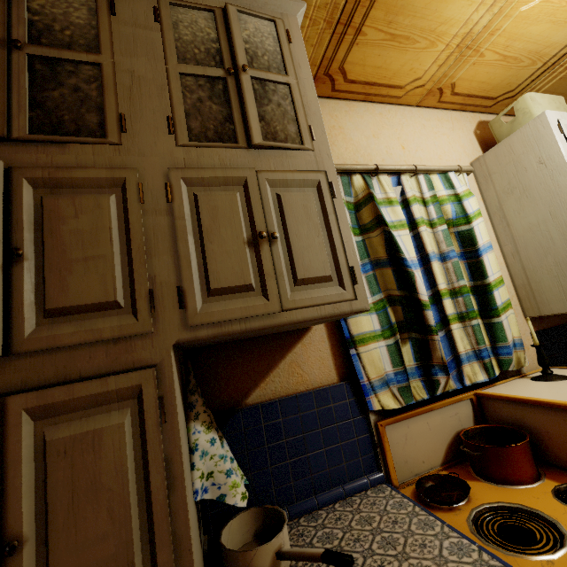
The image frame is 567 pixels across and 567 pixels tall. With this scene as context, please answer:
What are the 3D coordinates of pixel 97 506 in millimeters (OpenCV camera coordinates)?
(-398, 475, 604)

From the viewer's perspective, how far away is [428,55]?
163 cm

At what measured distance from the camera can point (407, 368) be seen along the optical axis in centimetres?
146

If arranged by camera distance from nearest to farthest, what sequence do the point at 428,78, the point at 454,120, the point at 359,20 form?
the point at 359,20, the point at 428,78, the point at 454,120

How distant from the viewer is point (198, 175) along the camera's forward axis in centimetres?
86

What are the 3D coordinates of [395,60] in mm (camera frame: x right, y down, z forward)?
(642, -1276, 1623)

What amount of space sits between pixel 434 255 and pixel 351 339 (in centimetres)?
73

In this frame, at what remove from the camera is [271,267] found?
0.86 m

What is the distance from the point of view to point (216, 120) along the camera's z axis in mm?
950

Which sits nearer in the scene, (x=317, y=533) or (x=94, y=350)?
(x=94, y=350)

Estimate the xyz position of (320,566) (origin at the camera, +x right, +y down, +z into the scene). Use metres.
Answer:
(0.11, 0.87, 0.87)

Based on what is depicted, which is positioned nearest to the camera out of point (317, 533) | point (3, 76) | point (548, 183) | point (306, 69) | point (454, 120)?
point (3, 76)

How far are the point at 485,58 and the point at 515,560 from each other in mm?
2414

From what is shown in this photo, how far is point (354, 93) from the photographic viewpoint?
1797 mm

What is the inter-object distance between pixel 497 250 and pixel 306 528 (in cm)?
195

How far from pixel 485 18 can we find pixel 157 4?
163 centimetres

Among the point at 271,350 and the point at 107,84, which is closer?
the point at 107,84

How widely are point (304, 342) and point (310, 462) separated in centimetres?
51

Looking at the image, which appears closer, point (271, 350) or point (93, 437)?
point (93, 437)

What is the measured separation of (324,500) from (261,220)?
1.15 metres

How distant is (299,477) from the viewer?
1.19 meters

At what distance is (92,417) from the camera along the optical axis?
651 millimetres

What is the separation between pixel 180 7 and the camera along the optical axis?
1.02 m
